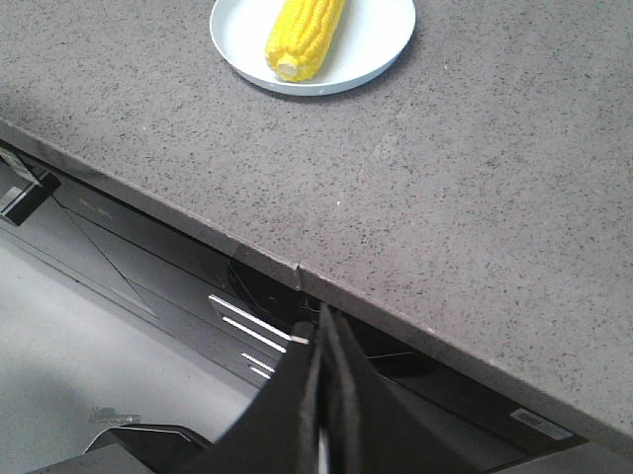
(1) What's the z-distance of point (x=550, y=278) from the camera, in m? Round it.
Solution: Approximately 0.32 meters.
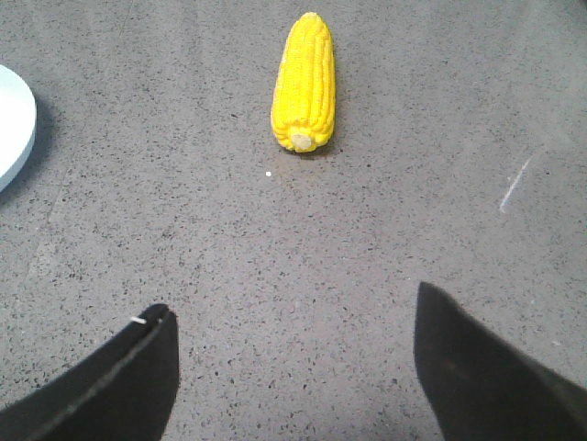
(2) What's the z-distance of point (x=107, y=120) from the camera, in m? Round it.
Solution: Approximately 0.39 meters.
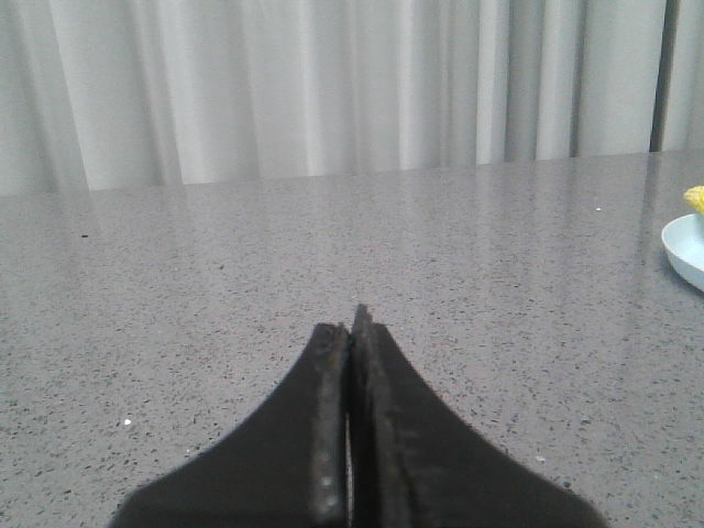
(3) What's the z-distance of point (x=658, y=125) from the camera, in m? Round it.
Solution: Approximately 0.77 meters.
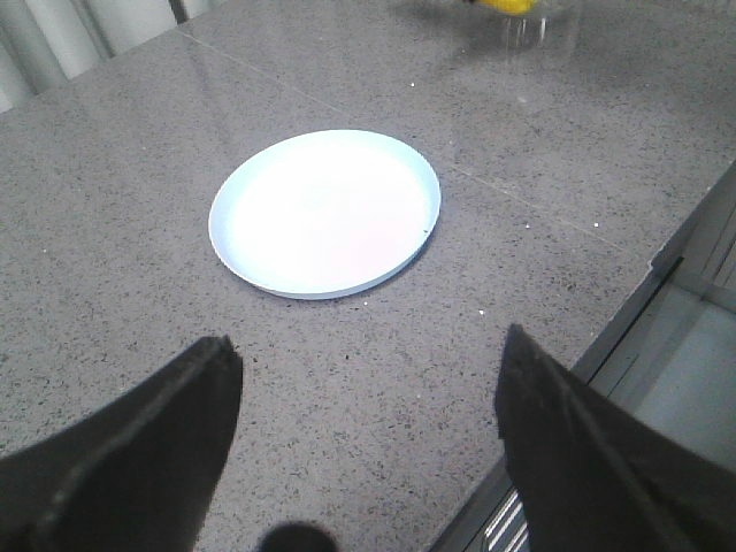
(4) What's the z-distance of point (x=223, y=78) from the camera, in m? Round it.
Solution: Approximately 0.63 meters.
